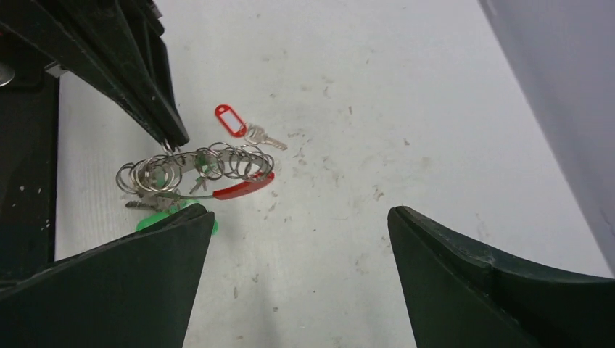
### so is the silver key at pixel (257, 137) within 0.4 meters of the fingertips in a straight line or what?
yep

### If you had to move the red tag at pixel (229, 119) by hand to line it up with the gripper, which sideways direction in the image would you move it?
right

